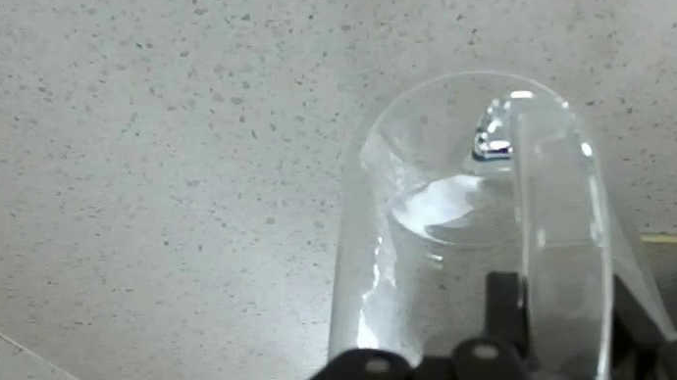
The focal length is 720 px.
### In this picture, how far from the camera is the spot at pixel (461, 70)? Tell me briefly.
It's about 13.2 inches away.

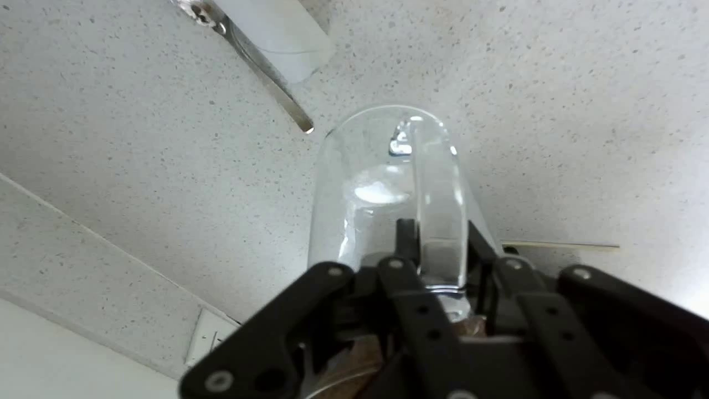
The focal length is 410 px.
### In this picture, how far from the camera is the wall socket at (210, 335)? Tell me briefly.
It's about 22.0 inches away.

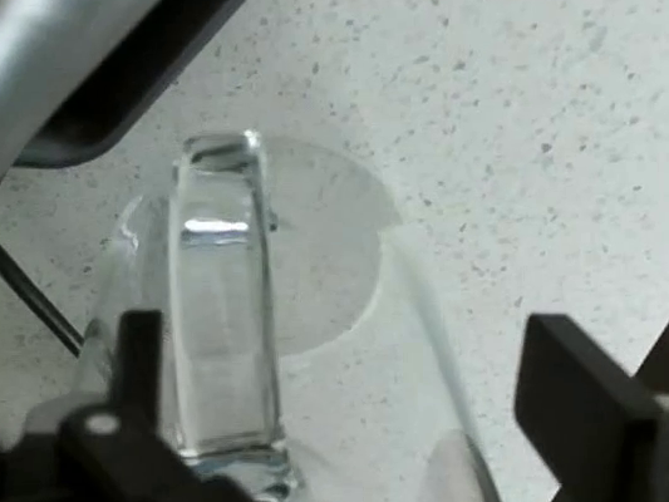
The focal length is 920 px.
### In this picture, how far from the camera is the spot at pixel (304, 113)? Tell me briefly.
It's about 12.7 inches away.

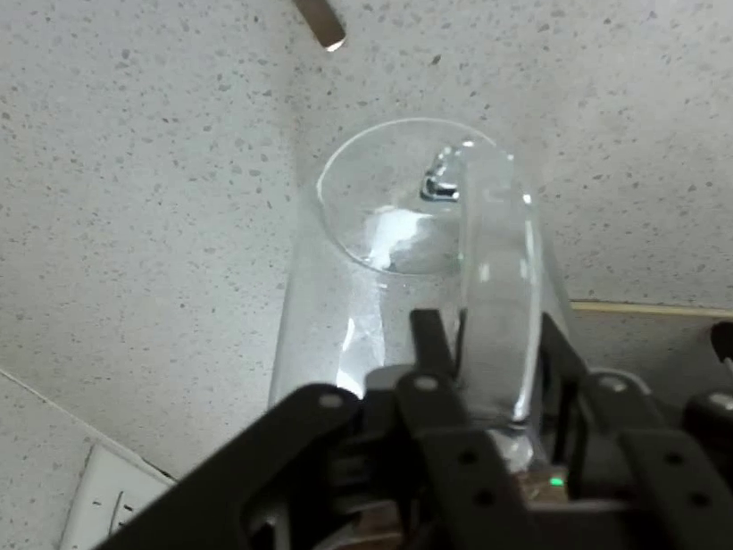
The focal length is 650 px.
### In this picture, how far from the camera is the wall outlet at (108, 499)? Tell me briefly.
It's about 17.4 inches away.

